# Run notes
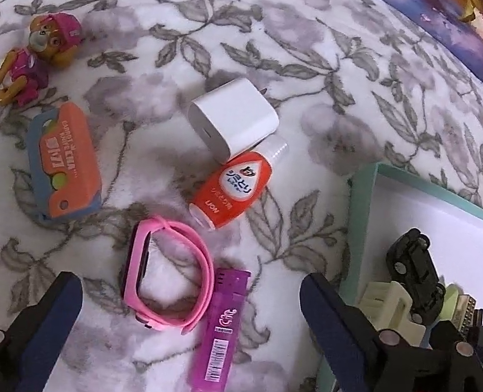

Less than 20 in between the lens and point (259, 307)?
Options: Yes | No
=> Yes
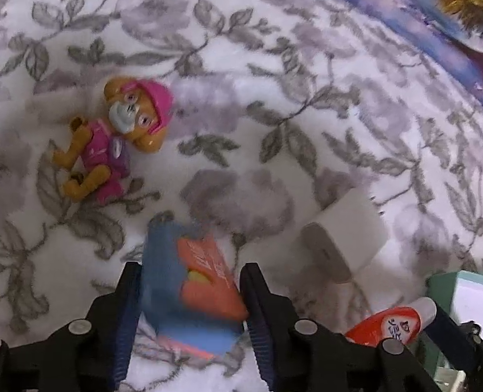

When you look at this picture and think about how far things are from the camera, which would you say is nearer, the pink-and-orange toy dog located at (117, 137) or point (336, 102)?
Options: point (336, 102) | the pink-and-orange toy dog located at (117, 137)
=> the pink-and-orange toy dog located at (117, 137)
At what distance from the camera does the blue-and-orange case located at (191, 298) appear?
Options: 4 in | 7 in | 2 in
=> 4 in
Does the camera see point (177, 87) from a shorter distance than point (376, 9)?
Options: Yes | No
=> Yes
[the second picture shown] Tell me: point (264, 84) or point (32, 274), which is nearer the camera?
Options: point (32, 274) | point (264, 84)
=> point (32, 274)
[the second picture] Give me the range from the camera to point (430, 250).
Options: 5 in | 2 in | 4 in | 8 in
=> 8 in
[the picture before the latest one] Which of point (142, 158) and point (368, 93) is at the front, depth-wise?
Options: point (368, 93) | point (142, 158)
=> point (142, 158)
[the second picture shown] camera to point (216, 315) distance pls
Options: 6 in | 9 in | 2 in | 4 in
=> 4 in
